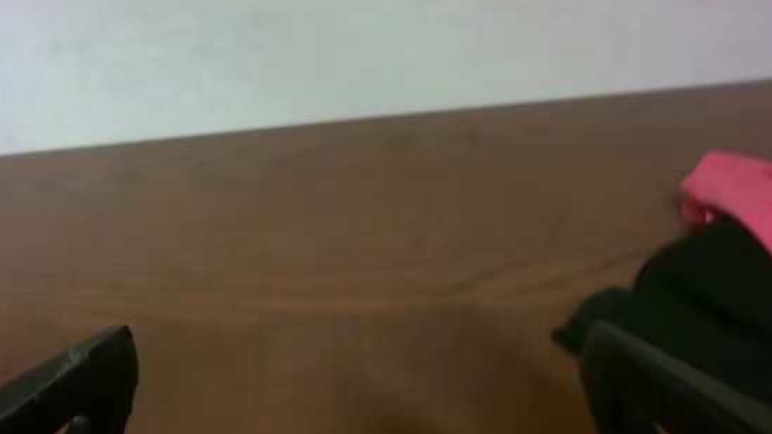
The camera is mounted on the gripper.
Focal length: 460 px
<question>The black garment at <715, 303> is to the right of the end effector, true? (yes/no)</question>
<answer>yes</answer>
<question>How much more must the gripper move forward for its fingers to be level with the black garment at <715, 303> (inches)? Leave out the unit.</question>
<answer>5.9</answer>
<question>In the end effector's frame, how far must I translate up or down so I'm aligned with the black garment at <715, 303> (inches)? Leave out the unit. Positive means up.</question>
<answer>-4.0</answer>
